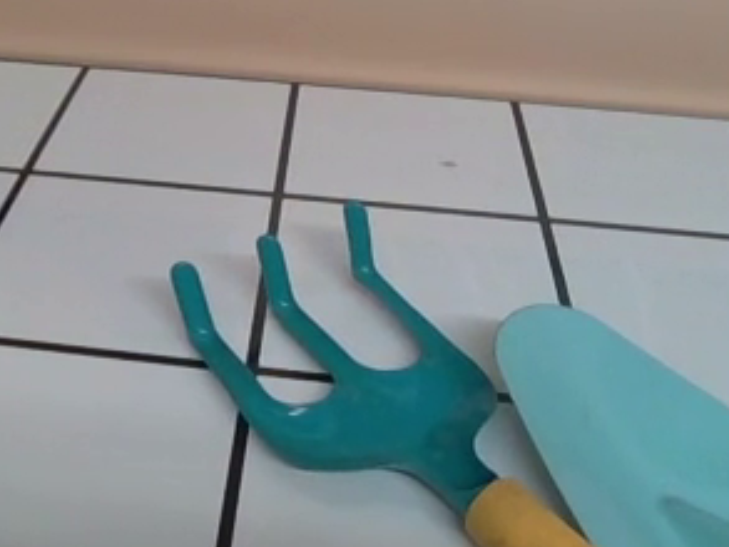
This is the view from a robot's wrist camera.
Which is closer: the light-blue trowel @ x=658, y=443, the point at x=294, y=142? The light-blue trowel @ x=658, y=443
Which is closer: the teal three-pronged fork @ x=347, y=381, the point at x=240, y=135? The teal three-pronged fork @ x=347, y=381
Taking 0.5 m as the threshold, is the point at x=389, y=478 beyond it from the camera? No
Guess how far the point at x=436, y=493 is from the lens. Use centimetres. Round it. About 27 cm
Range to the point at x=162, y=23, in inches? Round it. About 19 in
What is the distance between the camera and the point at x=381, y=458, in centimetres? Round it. About 27 cm
